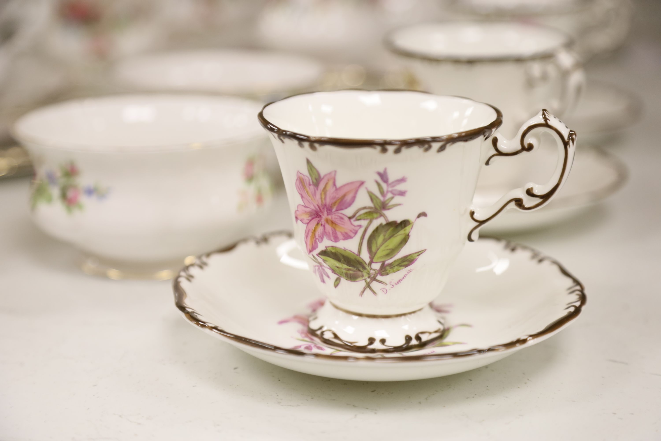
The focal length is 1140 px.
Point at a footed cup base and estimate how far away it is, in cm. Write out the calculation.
Pixel: (376, 330)
Edge pixels: (307, 328), (443, 332)
Apparent size = sqrt((443 - 307)^2 + (332 - 328)^2) = 136 px
Physical size ≈ 4.7 cm
Depth = focal length * physical size / apparent size = 1140 * 4.7 / 136 = 39.4 cm
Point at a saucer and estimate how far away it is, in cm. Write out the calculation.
Pixel: (467, 308)
Edge pixels: (176, 305), (580, 311)
Apparent size = sqrt((580 - 176)^2 + (311 - 305)^2) = 404 px
Physical size ≈ 14.4 cm
Depth = focal length * physical size / apparent size = 1140 * 14.4 / 404 = 40.6 cm
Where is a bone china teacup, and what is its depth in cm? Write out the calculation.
Pixel: (393, 201)
Edge pixels: (311, 330), (462, 98)
Apparent size = sqrt((462 - 311)^2 + (330 - 98)^2) = 277 px
Physical size ≈ 9.2 cm
Depth = focal length * physical size / apparent size = 1140 * 9.2 / 277 = 37.9 cm
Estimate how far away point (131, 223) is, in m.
0.447
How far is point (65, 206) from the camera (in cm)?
45.3
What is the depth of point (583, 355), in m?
0.399
